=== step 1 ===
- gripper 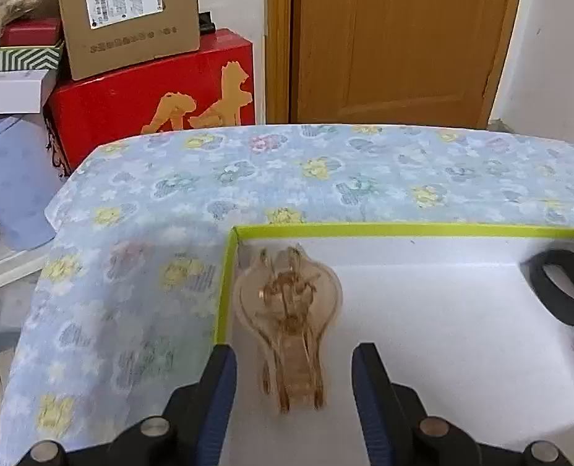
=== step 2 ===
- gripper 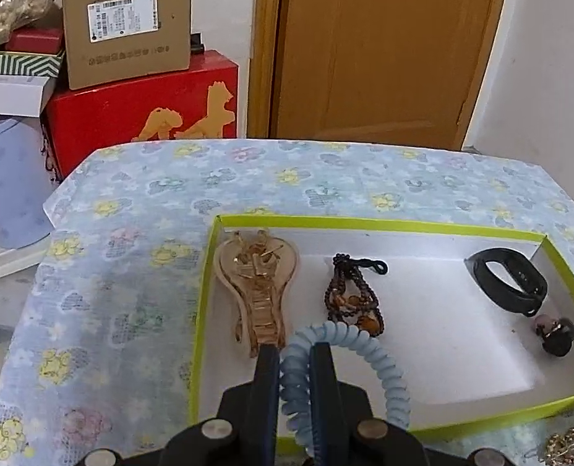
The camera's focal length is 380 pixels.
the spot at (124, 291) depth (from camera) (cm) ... 23.9
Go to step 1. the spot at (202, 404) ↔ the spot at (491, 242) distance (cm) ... 21.1
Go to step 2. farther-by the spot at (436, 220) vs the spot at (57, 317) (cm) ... 11.6
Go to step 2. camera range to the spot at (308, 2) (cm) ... 81.3
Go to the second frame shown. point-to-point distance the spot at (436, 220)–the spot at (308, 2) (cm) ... 74.1
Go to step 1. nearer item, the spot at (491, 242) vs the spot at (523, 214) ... spot at (491, 242)
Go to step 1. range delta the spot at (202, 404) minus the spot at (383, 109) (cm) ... -99.1
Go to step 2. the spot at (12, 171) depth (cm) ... 53.3
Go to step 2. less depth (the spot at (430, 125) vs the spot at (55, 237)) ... spot at (55, 237)
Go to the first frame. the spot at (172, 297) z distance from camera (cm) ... 21.7
